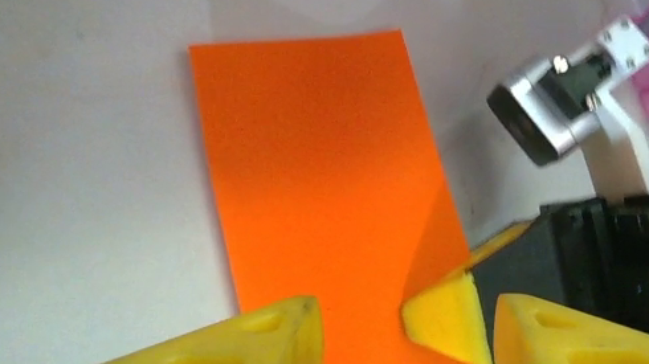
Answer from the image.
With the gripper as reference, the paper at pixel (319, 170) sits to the left.
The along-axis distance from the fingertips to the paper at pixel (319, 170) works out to 4 in.
